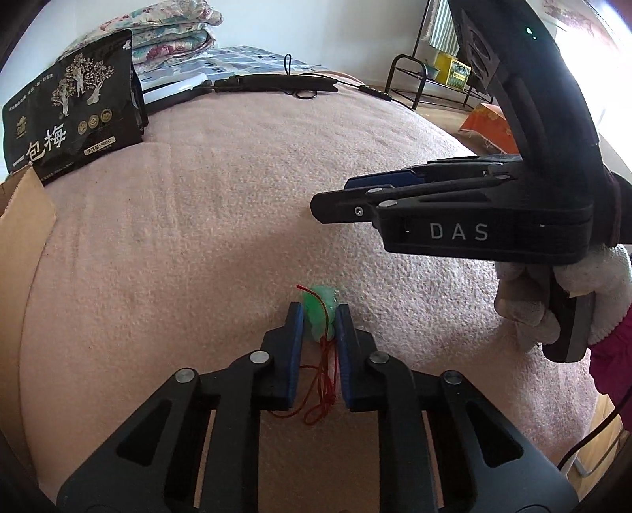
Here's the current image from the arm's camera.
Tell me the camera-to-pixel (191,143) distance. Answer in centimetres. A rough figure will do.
21

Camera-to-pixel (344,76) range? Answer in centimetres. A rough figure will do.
48

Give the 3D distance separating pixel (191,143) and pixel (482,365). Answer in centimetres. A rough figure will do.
31

